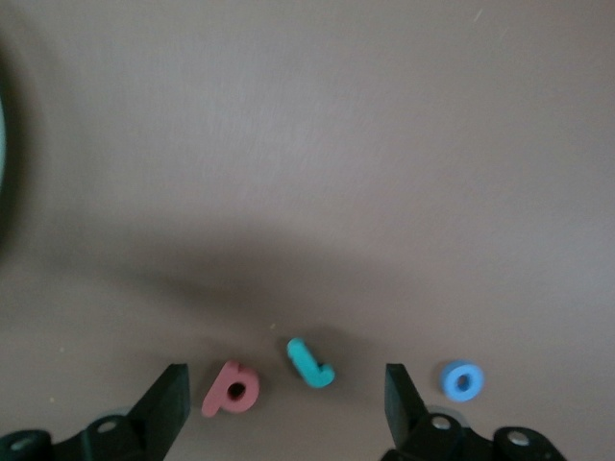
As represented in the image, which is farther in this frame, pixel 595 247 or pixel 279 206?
pixel 595 247

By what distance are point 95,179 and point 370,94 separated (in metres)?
0.154

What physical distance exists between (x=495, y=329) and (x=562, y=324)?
0.049 meters

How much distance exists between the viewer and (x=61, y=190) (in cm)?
19.0

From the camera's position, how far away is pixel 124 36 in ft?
0.613

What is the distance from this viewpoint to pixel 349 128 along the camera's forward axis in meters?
0.208

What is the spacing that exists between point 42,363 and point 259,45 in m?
0.207

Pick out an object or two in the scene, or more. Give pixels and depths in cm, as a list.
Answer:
- pink letter (231, 388): 21.7 cm

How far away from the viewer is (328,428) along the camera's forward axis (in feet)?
0.749

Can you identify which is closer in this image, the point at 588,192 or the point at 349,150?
the point at 349,150

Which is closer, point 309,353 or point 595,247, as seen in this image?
point 309,353

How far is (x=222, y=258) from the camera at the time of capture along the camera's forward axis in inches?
8.14

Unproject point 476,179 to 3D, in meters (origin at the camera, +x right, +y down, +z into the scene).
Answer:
(0.100, -0.033, 0.223)

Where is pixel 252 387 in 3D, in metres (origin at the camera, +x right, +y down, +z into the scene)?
(-0.034, 0.088, 0.214)

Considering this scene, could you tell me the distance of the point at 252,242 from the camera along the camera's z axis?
208 millimetres

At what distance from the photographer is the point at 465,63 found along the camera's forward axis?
0.701 feet

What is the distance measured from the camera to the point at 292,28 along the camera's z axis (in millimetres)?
198

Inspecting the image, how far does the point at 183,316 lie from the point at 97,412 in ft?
0.238
